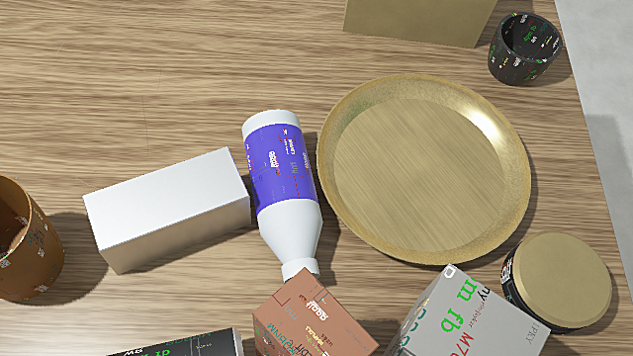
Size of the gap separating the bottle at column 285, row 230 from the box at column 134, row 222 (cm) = 0.5
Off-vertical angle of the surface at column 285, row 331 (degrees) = 90
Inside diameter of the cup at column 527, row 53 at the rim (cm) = 6.0
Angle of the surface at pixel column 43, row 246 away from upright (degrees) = 2
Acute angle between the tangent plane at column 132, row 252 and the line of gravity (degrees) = 0
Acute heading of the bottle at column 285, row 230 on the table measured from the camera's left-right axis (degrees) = 78
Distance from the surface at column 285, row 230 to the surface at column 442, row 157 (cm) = 18.6
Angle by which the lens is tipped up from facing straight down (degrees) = 28
